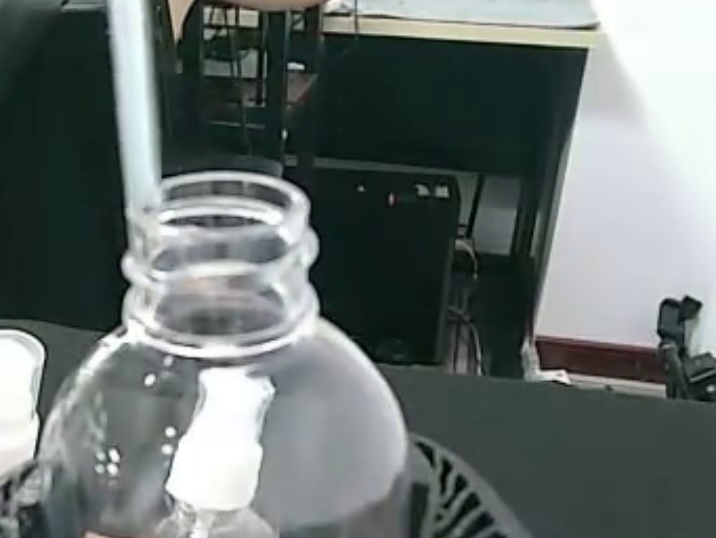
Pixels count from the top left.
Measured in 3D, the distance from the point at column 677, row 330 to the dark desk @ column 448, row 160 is 0.5 metres.
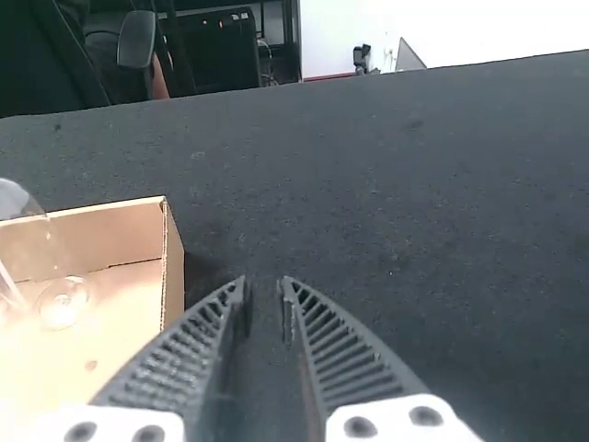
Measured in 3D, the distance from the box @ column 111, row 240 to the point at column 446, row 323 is 0.2 metres.
